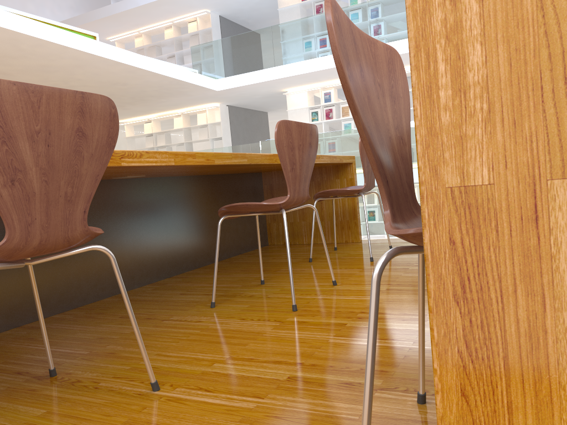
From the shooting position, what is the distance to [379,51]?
82 centimetres

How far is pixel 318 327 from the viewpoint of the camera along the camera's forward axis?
1.55m

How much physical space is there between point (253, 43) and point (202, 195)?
6.80 m

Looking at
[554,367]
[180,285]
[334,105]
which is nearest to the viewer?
[554,367]

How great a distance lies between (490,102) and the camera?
0.25 m

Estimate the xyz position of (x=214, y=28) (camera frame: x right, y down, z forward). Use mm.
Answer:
(-1523, -4068, 10851)

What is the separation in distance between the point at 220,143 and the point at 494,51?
36.1 ft

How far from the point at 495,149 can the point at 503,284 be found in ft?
0.23

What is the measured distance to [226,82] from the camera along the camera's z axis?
933cm

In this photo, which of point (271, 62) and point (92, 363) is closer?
point (92, 363)

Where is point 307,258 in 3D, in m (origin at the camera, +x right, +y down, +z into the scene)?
(0.14, 0.28, 2.93)

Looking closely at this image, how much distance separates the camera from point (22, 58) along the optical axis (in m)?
7.07

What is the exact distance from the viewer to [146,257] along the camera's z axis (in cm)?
256

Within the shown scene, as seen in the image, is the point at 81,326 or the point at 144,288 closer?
the point at 81,326

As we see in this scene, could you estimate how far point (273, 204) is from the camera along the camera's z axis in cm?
182

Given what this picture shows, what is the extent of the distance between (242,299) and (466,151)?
6.03 ft

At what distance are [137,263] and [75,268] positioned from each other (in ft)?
1.25

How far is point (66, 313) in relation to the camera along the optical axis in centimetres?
207

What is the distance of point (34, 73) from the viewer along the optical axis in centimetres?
777

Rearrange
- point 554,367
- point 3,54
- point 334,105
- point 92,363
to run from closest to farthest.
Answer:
point 554,367 < point 92,363 < point 3,54 < point 334,105

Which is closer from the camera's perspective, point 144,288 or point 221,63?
point 144,288

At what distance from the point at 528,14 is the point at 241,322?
154 centimetres

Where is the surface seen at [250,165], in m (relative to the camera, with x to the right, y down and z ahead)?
(-0.15, -0.22, 2.28)
